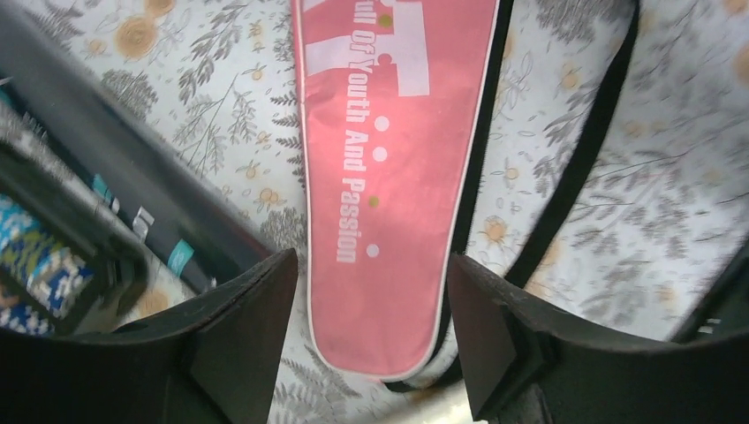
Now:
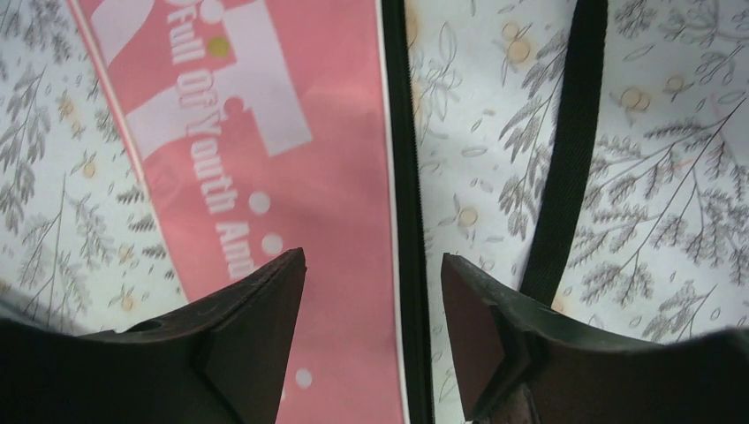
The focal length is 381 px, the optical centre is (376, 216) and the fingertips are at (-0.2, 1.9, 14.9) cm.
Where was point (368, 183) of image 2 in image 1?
[456, 131]
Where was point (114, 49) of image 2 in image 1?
[313, 2]
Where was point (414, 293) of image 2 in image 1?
[466, 211]
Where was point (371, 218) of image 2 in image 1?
[452, 154]
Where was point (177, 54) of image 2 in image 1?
[357, 17]
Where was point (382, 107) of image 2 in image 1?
[479, 88]
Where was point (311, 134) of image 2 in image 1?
[429, 91]
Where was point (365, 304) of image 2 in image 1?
[431, 209]
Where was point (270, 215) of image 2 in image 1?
[385, 134]
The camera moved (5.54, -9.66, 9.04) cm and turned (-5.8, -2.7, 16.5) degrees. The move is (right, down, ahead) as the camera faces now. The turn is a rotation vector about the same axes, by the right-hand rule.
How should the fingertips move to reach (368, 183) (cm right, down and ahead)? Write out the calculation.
In image 1: (456, 131)
Lens distortion: small
Corrected for the turn = (456, 131) rotated by (5.8, 2.7, -16.5) degrees = (443, 66)
Parallax in y = 66 - 183 = -117 px
Pixels from centre = 66 - 216 = -150 px
Depth = (focal length * move down - pixels from centre * move ahead) / parallax = (381 * (-9.66) - (-150) * 9.04) / (-117) = (-3680.46 - (-1356)) / (-117) = -2324.46 / (-117) = 19.9 cm
Right of the camera = (x - centre x) * depth / focal length = (368 - 376) * 19.9 / 381 = -0.4 cm
Down from the camera = (y - centre y) * depth / focal length = (183 - 216) * 19.9 / 381 = -1.7 cm
From the fingertips = (right, down, depth) - fingertips = (-0.4, -1.7, 19.9) - (-0.2, 1.9, 14.9) = (-0.2, -3.6, 5.0) cm
Between the fingers? no
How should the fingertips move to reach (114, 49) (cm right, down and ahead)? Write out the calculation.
In image 1: (313, 2)
Lens distortion: small
Corrected for the turn = (313, 2) rotated by (5.8, 2.7, -16.5) degrees = (261, -22)
Parallax in x = 261 - 114 = 147 px
Pixels from centre = 261 - 376 = -115 px
Depth = (focal length * move right - pixels from centre * move ahead) / parallax = (381 * 5.54 - (-115) * 9.04) / 147 = (2110.74 - (-1039.6)) / 147 = 3150.34 / 147 = 21.4 cm
Right of the camera: about -14.9 cm
Down from the camera: about -9.5 cm
From the fingertips = (right, down, depth) - fingertips = (-14.9, -9.5, 21.4) - (-0.2, 1.9, 14.9) = (-14.7, -11.4, 6.5) cm
Between the fingers? no
